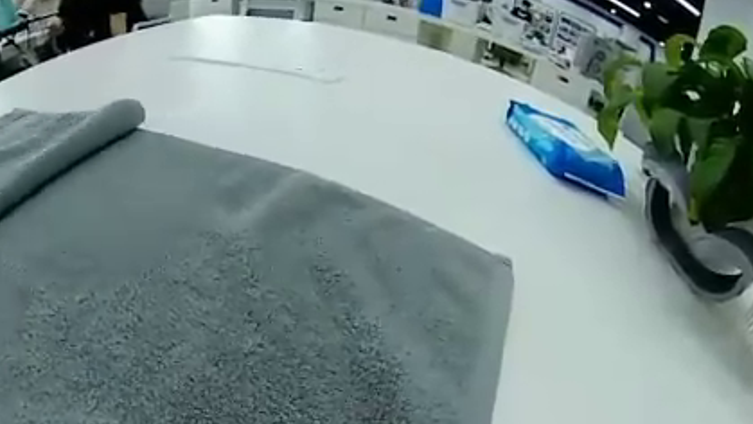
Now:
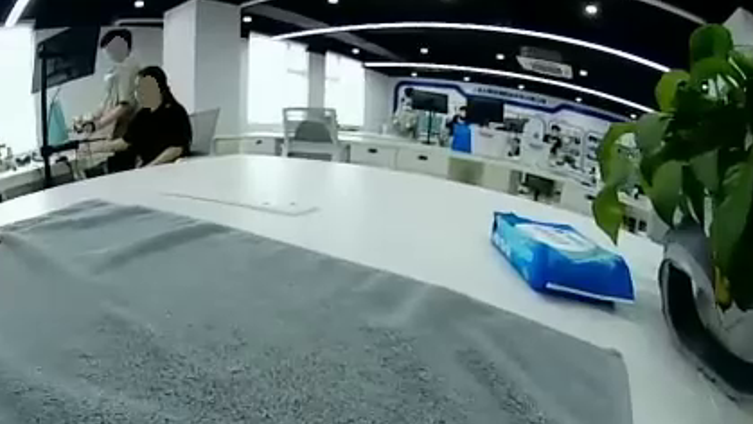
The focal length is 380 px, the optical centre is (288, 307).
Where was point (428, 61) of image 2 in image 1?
out of view
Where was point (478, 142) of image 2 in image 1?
[450, 9]
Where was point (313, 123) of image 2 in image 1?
out of view
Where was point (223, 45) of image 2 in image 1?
out of view
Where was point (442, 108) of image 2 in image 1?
out of view
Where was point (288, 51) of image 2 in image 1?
out of view
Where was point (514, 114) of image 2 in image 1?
out of view
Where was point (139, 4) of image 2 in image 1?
out of view
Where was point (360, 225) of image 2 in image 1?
[396, 97]
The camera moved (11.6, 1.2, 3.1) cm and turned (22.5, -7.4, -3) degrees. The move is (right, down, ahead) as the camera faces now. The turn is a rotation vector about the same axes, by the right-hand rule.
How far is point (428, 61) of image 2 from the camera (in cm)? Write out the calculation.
Match in image 1: out of view, so can't triangulate
Estimated depth: about 539.5 cm
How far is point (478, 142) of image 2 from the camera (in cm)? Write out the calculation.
Match in image 1: (450, 9)
Lens distortion: too large to triangulate
Estimated depth: about 253.4 cm
